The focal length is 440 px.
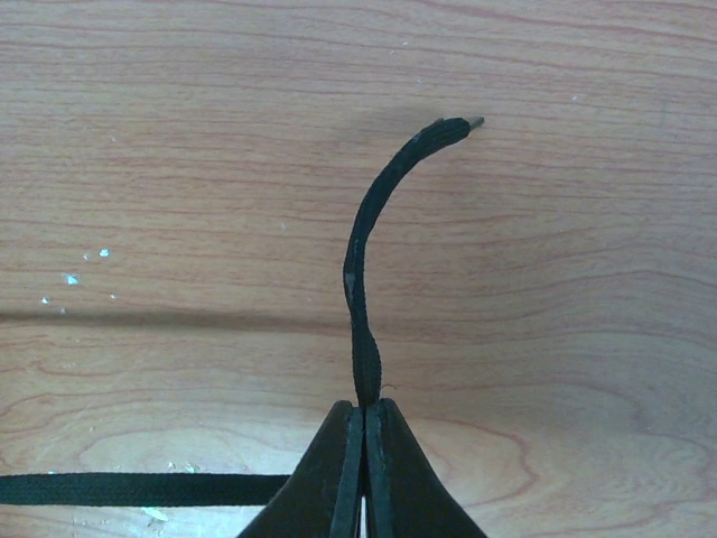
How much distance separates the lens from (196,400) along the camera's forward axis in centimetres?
15.7

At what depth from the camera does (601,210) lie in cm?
16.0

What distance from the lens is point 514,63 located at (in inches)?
6.61

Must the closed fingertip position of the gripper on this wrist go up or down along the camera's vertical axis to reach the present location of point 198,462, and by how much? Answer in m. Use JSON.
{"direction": "down", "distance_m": 0.035}

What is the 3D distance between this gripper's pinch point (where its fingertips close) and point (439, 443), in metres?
0.068

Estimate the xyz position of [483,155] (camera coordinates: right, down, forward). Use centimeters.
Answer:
(4.6, -4.2, 16.4)

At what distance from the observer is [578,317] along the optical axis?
0.155 metres

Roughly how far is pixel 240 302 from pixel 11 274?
0.292 feet

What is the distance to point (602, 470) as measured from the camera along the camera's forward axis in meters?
0.149

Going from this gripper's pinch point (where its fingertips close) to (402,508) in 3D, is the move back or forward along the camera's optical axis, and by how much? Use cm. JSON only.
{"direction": "back", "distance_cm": 4.1}

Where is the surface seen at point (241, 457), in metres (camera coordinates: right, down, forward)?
(-0.041, 0.067, 0.154)

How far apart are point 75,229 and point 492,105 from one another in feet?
0.543

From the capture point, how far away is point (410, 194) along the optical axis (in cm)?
16.3

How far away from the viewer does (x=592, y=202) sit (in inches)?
6.31

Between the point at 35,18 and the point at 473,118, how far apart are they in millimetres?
181

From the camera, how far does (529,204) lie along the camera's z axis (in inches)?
6.34

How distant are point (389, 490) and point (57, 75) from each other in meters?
0.201

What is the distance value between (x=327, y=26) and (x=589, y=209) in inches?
4.83

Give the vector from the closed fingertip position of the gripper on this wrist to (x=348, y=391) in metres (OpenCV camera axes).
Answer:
(-0.005, 0.010, 0.060)

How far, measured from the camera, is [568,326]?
0.155 m

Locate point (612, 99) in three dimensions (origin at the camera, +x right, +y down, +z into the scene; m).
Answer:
(0.096, -0.064, 0.165)

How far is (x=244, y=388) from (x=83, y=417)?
0.060 m
